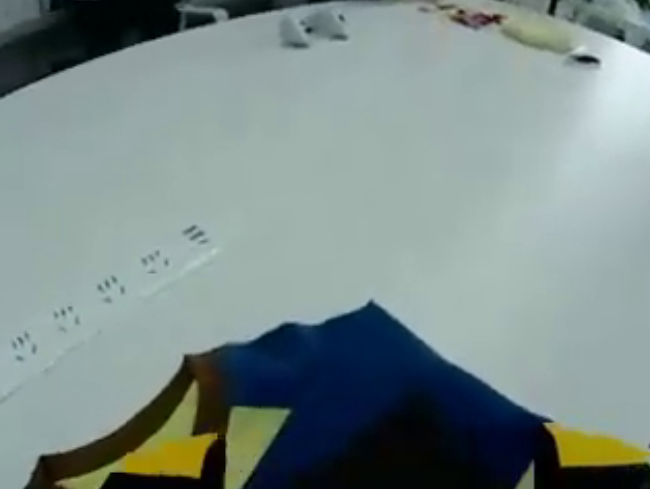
What's the range from the camera to point [506, 21] in cm? A rough figure will do. Answer in a sentence.
It's 104 centimeters away.
Next: point [199, 423] or point [30, 330], which is closer to the camera? Answer in a sentence.
That's point [199, 423].
Give me the difference in range between point [36, 160] and point [431, 224], the first being farther. Answer in cm. A rough figure will do. Answer in a sentence.
Depth difference is 7 centimeters.
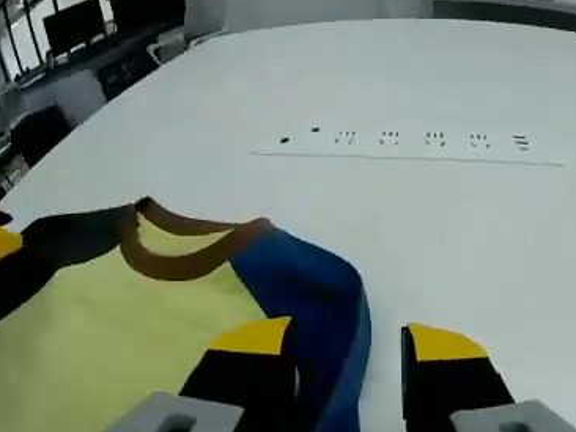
What's the range from the camera to point [447, 32] in cm? A rough figure will do. Answer in a sentence.
It's 55 centimeters away.
Next: point [82, 84] or point [501, 360], which is closer to the camera? Answer in a sentence.
That's point [501, 360].
Give me the difference in range between point [540, 5] and point [353, 73], the first being farther. Answer in cm. A rough figure will do. Answer in a sentence.
Depth difference is 69 centimeters.
